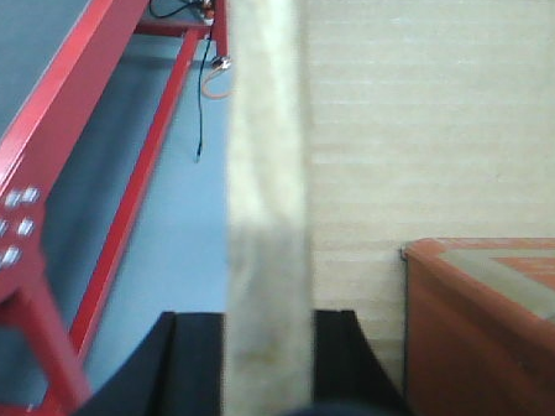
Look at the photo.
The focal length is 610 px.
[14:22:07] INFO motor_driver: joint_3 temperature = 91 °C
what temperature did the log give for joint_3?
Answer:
91 °c
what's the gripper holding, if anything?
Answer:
looks like a blurry, pale upright object
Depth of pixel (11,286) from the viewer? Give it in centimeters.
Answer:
Pixel (11,286) sits about 68.8 centimetres away.
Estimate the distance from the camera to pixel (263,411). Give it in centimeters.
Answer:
It's 7.7 centimetres away.
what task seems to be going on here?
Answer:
probably picking up and moving an object
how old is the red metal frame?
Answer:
can't tell its age from a photo.
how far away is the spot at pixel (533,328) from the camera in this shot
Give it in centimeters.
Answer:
19.7 centimetres or so.
